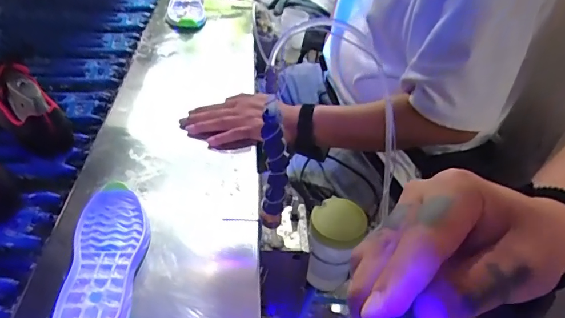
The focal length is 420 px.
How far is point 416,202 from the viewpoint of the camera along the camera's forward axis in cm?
23.0

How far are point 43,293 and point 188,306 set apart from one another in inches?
6.04

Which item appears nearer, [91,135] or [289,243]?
[289,243]

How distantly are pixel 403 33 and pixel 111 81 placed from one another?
1.826ft

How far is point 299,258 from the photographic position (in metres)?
0.561

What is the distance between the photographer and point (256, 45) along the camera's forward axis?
1.015 meters

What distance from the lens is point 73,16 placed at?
108.8cm

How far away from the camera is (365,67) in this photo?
75.7 cm

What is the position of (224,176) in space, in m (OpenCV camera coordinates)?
(-0.079, 0.024, 0.570)

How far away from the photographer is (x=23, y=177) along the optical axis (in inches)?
23.99

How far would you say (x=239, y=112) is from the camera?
0.646 meters

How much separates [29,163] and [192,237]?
31.7 cm

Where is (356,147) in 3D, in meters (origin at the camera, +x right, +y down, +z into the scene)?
(0.114, -0.017, 0.665)

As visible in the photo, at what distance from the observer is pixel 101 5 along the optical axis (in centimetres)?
119.8

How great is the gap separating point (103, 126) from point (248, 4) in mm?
596

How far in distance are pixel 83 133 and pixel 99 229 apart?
25.1cm

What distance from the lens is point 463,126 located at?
61.3cm

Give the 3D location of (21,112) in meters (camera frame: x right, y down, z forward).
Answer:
(-0.374, -0.066, 0.589)

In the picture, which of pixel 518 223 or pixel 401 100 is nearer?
pixel 518 223

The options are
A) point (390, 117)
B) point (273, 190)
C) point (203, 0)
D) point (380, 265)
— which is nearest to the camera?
point (380, 265)

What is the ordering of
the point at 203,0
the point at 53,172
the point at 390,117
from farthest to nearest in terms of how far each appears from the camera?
the point at 203,0 → the point at 53,172 → the point at 390,117

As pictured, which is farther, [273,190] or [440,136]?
[440,136]

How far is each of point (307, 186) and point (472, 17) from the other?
360 mm
